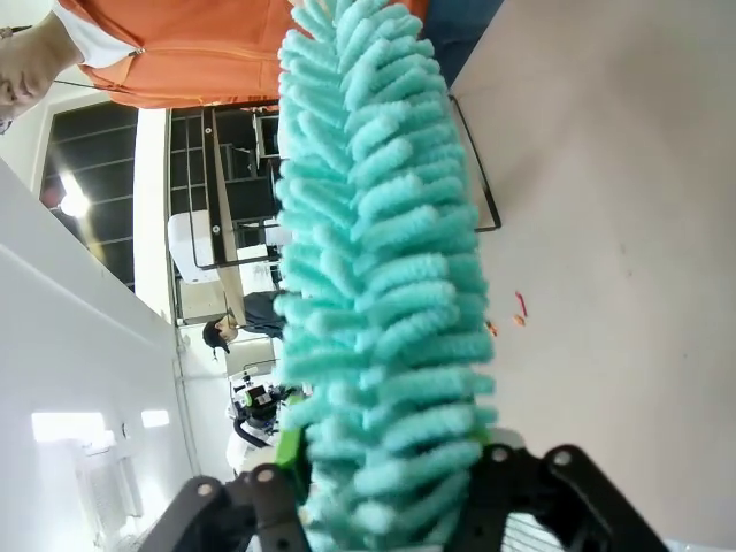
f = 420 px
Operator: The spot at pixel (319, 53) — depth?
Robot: Close to 13.5 centimetres.
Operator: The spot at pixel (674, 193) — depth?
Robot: Close to 25.6 centimetres.
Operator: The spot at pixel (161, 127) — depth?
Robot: Close to 565.5 centimetres.
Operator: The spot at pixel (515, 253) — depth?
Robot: Close to 47.8 centimetres.
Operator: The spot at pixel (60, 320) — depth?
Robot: Close to 253.6 centimetres.
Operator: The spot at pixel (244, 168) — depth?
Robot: Close to 585.6 centimetres.
